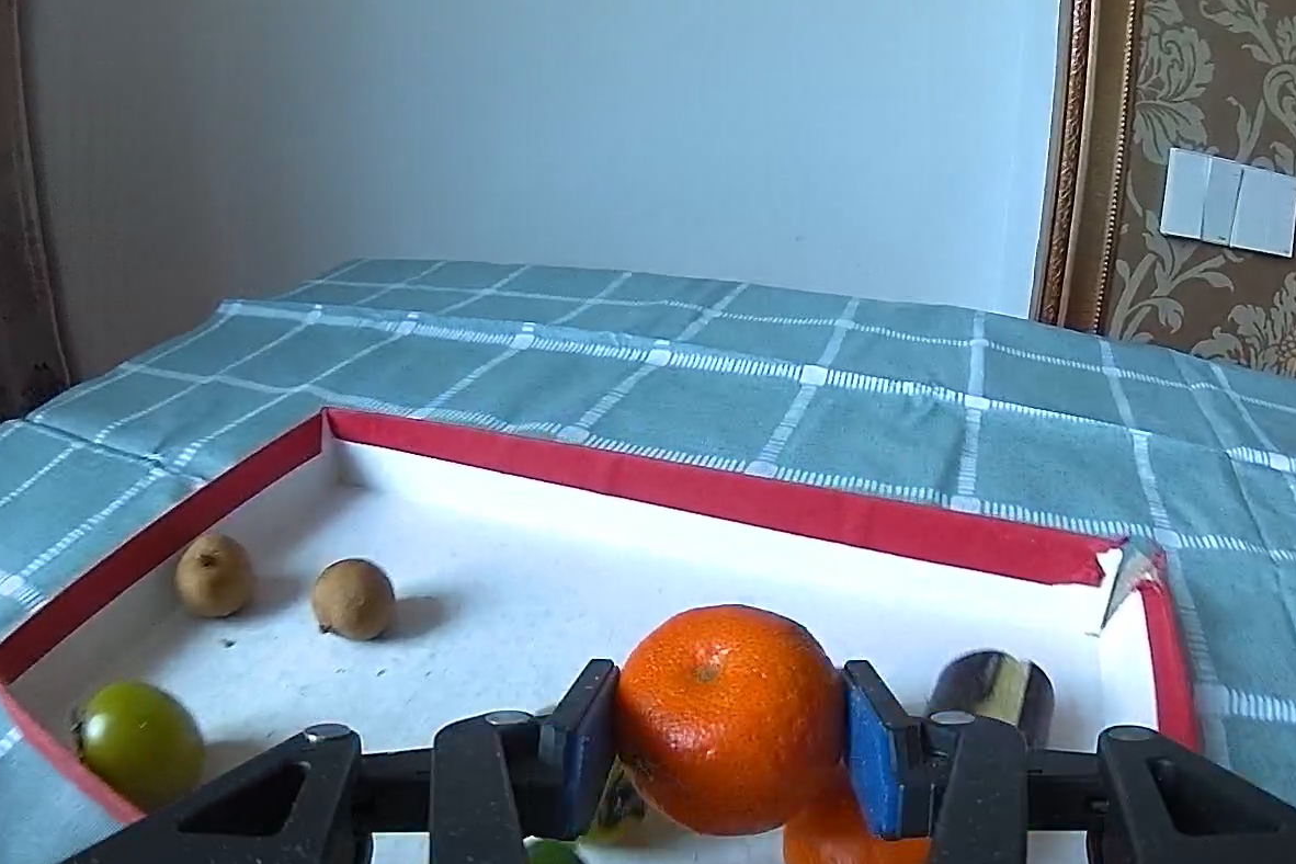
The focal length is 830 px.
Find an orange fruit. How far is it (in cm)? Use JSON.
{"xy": [727, 700], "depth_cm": 11.9}
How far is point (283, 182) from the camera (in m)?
0.79
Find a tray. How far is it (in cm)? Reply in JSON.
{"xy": [532, 561], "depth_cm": 28.1}
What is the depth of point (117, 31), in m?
0.68
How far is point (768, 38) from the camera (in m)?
0.72
